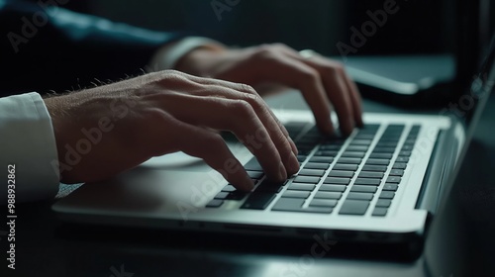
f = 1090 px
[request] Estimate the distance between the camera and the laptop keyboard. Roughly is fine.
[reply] 37 inches
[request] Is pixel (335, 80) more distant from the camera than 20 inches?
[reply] yes
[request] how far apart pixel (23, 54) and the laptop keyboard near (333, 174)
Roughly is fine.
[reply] 23 inches
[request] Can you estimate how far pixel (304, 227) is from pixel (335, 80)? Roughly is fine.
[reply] 16 inches
